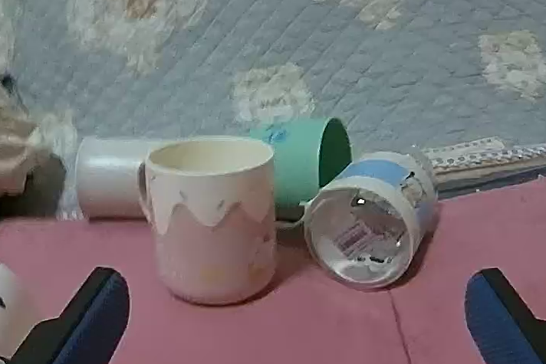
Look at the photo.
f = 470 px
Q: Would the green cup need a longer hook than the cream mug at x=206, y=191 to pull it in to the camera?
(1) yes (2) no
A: (1) yes
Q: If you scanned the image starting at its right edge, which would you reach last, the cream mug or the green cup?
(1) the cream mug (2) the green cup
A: (1) the cream mug
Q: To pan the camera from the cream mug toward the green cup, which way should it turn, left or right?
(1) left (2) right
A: (2) right
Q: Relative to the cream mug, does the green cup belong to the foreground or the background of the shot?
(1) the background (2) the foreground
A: (1) the background
